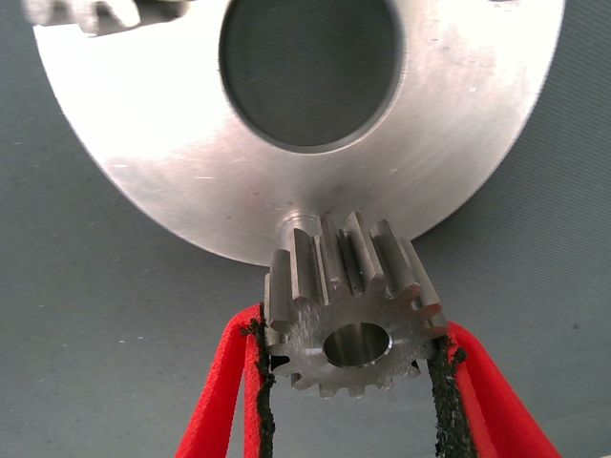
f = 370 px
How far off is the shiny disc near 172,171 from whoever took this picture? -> 10.9 cm
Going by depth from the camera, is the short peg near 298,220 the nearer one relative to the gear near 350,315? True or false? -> false
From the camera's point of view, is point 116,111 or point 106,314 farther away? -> point 106,314
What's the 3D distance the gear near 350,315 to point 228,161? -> 5.9 cm
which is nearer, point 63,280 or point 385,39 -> point 385,39
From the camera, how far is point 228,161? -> 10.9 cm
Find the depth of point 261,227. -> 12.2 cm
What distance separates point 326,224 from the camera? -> 9.3 cm
